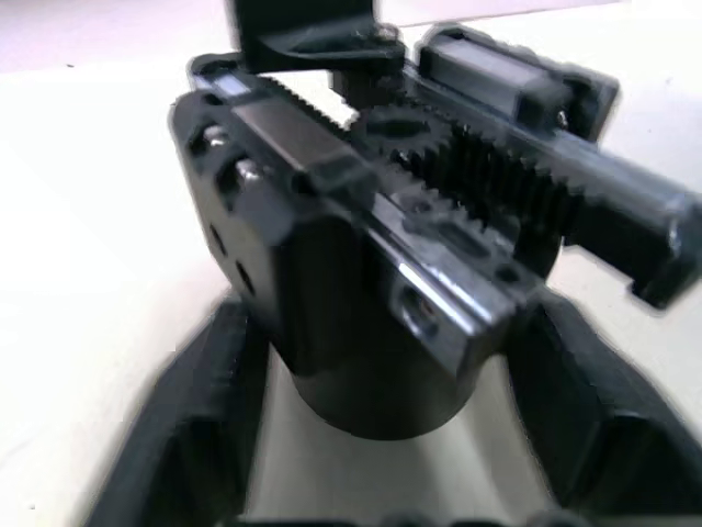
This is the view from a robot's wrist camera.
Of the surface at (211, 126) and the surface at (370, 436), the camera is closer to the surface at (211, 126).
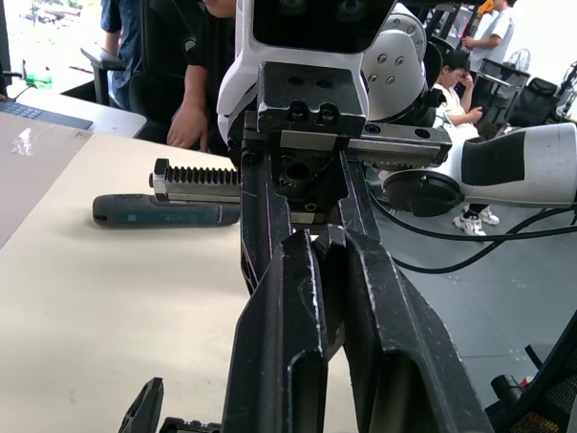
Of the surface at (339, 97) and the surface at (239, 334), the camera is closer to the surface at (239, 334).
